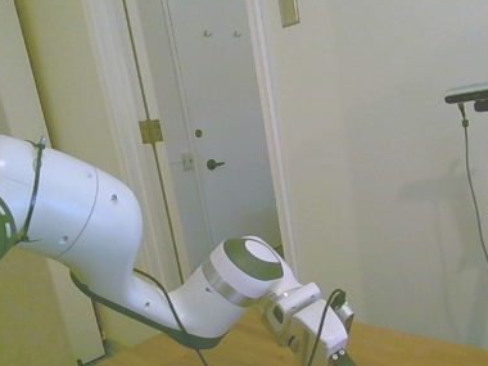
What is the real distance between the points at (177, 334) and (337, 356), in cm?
22.5
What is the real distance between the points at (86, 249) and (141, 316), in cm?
16.0
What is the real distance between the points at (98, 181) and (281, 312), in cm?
30.1
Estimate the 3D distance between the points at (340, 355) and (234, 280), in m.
0.18
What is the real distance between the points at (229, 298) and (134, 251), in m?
0.17
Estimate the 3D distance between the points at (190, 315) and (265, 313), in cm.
11.3
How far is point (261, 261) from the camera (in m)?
0.70
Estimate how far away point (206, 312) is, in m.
0.70
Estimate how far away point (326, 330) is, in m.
0.66
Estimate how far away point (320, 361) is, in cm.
70.8
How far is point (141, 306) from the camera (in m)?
0.65
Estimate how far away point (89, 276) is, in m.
0.57
